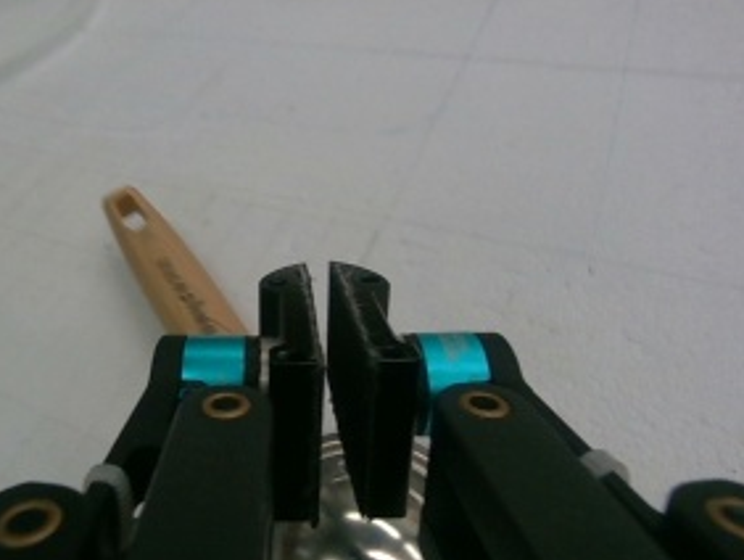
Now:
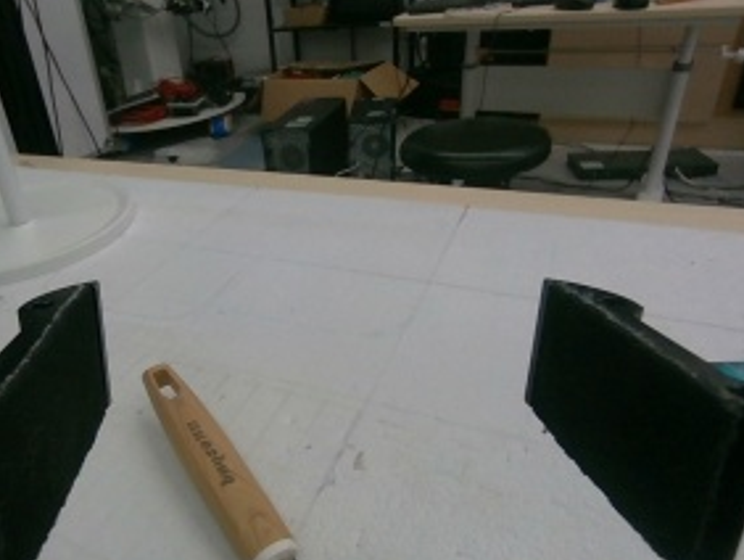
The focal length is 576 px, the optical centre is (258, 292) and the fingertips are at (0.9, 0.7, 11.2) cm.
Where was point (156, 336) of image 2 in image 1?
[126, 152]
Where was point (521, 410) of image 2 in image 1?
[585, 219]
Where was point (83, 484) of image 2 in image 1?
[44, 338]
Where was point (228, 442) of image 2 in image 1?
[209, 281]
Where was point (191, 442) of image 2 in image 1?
[161, 284]
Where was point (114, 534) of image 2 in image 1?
[81, 397]
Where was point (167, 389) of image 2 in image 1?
[135, 218]
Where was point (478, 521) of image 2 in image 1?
[526, 365]
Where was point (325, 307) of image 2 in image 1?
[334, 101]
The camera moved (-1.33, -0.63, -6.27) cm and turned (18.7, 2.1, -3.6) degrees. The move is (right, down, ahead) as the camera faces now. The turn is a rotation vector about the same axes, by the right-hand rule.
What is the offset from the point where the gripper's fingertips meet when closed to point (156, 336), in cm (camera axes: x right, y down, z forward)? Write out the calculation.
Match in image 1: (126, 152)
Lens distortion: small
Corrected for the turn = (126, 152) rotated by (-18.7, -2.1, 3.6) degrees = (110, 334)
Shift in x = 110 - 156 = -46 px
Pixels from centre = 110 - 258 = -148 px
Depth = (focal length · move right - pixels from centre · move ahead) / shift = (576 · (-1.33) - (-148) · (-6.27)) / (-46) = (-766.08 - 927.96) / (-46) = -1694.04 / (-46) = 36.8 cm
Right of the camera = (x - centre x) · depth / focal length = (156 - 258) · 36.8 / 576 = -6.5 cm
Down from the camera = (y - centre y) · depth / focal length = (336 - 292) · 36.8 / 576 = 2.8 cm
Offset = (right, down, depth) - fingertips = (-6.5, 2.8, 36.8) - (0.9, 0.7, 11.2) = (-7.4, 2.1, 25.6) cm
Between the fingers? no
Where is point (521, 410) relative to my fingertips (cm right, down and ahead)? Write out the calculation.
Match in image 1: (585, 219)
Lens distortion: small
Corrected for the turn = (585, 219) rotated by (-18.7, -2.1, 3.6) degrees = (561, 429)
Shift in x = 561 - 521 = 40 px
Pixels from centre = 561 - 258 = 303 px
Depth = (focal length · move right - pixels from centre · move ahead) / shift = (576 · (-1.33) - 303 · (-6.27)) / 40 = (-766.08 - (-1899.81)) / 40 = 1133.73 / 40 = 28.3 cm
Right of the camera = (x - centre x) · depth / focal length = (521 - 258) · 28.3 / 576 = 12.9 cm
Down from the camera = (y - centre y) · depth / focal length = (410 - 292) · 28.3 / 576 = 5.8 cm
Offset = (right, down, depth) - fingertips = (12.9, 5.8, 28.3) - (0.9, 0.7, 11.2) = (12.0, 5.1, 17.1) cm
Between the fingers? no
